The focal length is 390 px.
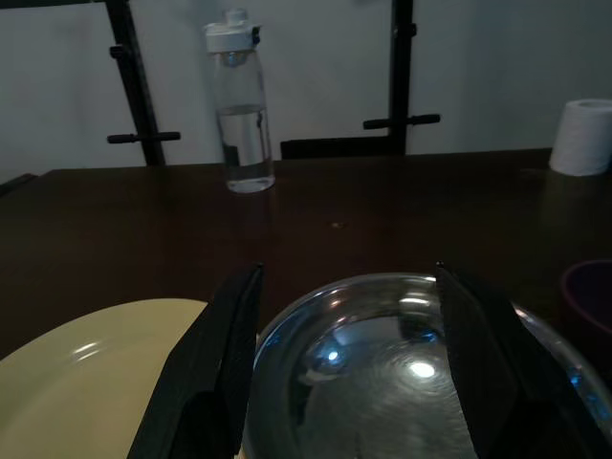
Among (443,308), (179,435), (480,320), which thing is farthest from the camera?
(443,308)

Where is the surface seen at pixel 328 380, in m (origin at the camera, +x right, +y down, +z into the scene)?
(0.012, 0.088, 0.221)

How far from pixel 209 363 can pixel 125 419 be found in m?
0.224

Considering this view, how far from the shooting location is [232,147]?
0.544 meters

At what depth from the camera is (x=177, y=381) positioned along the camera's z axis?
67 millimetres

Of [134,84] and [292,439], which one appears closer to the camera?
[292,439]

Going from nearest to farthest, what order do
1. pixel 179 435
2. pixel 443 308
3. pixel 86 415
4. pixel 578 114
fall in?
pixel 179 435, pixel 443 308, pixel 86 415, pixel 578 114

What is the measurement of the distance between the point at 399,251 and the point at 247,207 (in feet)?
0.727

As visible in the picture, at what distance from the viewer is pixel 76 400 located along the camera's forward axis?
0.261 meters

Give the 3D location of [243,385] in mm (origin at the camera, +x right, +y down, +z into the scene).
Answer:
(-13, 33, 81)

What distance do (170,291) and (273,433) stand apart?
219 millimetres

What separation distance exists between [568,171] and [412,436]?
526mm

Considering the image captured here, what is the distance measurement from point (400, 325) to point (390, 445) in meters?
0.069

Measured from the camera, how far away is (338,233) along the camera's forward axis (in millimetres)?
445

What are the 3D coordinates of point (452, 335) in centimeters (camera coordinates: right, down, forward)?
(3.6, 2.7, 9.6)

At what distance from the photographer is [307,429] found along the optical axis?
195 mm

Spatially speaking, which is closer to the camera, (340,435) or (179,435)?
(179,435)

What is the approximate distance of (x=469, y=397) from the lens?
83mm

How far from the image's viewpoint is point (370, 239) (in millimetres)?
430

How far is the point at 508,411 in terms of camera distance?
68 mm

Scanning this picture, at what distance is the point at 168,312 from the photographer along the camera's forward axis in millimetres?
318

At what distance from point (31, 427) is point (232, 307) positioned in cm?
25.0

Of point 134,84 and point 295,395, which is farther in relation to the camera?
point 134,84
